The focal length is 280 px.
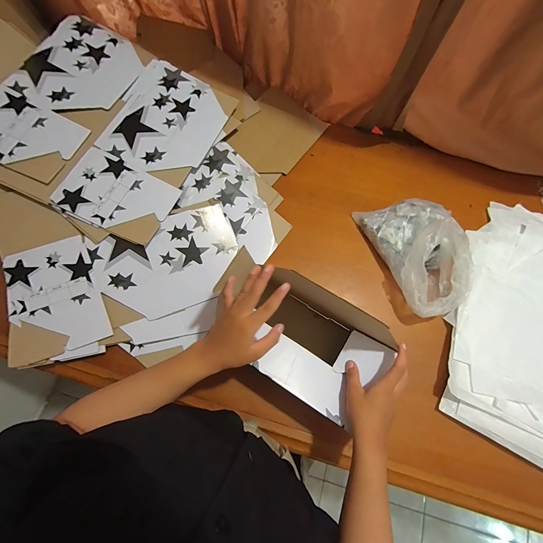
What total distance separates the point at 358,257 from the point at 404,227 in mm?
112

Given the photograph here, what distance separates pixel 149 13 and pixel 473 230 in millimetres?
974

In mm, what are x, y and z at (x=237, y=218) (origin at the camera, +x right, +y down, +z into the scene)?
(-75, -119, 618)

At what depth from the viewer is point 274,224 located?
0.632 metres

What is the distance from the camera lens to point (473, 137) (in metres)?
0.685

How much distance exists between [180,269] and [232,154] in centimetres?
30.2

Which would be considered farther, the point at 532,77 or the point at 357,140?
the point at 357,140

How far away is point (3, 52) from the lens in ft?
2.297

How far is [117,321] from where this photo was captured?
20.92 inches

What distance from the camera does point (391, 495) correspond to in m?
1.143

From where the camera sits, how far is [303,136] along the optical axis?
73.1 centimetres

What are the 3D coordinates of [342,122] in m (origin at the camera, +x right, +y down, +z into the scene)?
(0.199, -0.415, 0.772)

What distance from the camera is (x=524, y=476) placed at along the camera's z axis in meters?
0.484

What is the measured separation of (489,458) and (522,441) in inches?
2.45

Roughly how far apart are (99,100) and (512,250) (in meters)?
0.966

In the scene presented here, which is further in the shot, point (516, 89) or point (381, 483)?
point (516, 89)

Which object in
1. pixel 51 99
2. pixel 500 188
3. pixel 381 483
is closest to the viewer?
pixel 381 483

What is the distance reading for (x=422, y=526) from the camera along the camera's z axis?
1.075 m

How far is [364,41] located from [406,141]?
302mm

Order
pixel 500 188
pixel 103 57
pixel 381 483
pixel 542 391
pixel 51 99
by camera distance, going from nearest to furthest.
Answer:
pixel 381 483 < pixel 542 391 < pixel 51 99 < pixel 103 57 < pixel 500 188

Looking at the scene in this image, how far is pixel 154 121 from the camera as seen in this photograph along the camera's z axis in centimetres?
61.2

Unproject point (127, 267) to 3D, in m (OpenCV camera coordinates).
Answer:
(-0.282, -0.008, 0.540)
